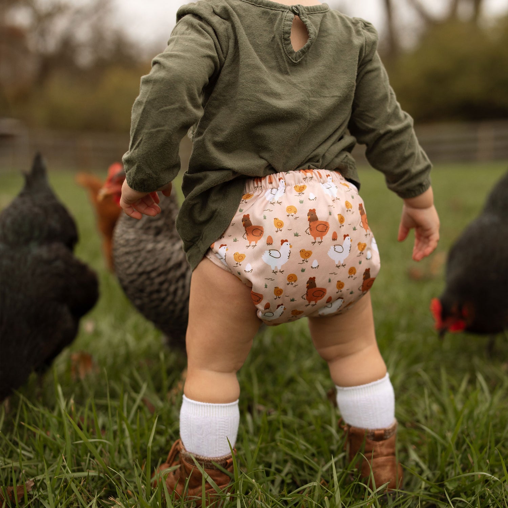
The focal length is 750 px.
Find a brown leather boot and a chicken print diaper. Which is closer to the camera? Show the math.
Brown leather boot: pixel (376, 454), depth ≈ 101.5 cm
Chicken print diaper: pixel (300, 245), depth ≈ 88.5 cm
Compare the depths: 88.5 < 101.5
Closer to the camera: chicken print diaper
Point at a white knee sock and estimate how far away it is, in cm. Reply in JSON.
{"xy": [208, 427], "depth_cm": 94.2}
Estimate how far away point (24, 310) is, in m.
1.212
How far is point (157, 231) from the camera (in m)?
1.300
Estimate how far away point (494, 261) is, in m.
1.483
